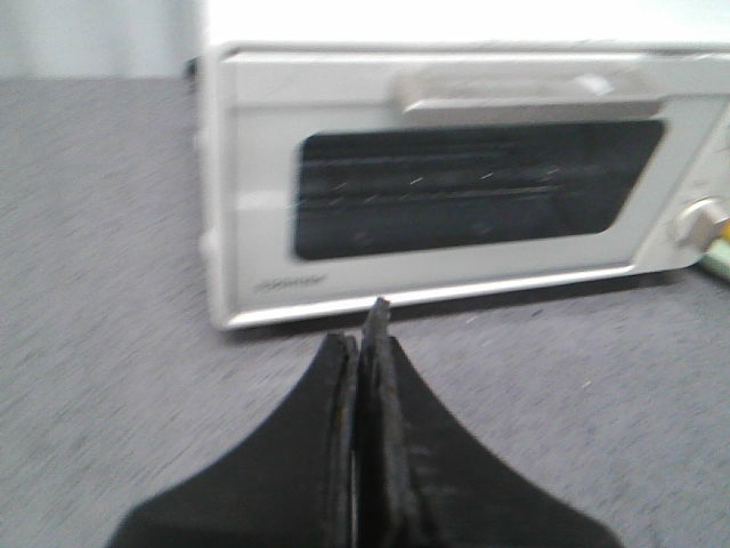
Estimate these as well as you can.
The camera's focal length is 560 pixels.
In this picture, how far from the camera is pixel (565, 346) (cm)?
Roughly 39.3 cm from the viewpoint.
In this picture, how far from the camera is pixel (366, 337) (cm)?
Roughly 12.7 cm from the viewpoint.
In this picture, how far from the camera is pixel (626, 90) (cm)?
Roughly 27.2 cm from the viewpoint.
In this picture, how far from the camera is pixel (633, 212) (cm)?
Roughly 37.9 cm from the viewpoint.
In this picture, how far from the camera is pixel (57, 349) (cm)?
Roughly 34.6 cm from the viewpoint.
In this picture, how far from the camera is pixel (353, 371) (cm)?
Roughly 11.2 cm from the viewpoint.
